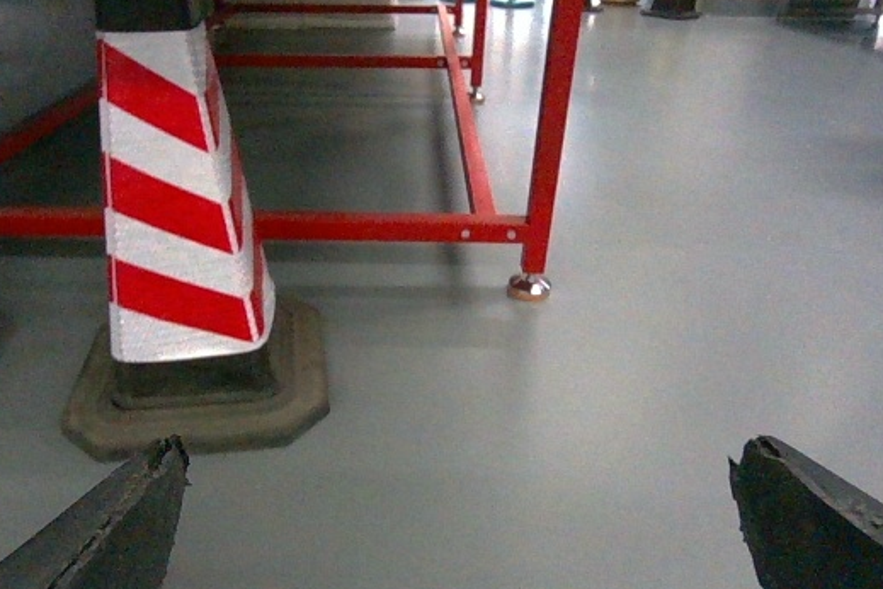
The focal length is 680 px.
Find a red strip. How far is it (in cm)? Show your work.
Position in the image: (157, 101)
Opposite edges: (140, 117), (162, 79)
Span in the image = sqrt((162 - 140)^2 + (117 - 79)^2) = 44 px
True span ≈ 5.1 cm
Depth = focal length * true span / span in the image = 680 * 5.1 / 44 = 78.8 cm
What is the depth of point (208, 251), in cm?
86.8
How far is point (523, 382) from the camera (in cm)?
104.7
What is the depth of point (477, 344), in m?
1.129
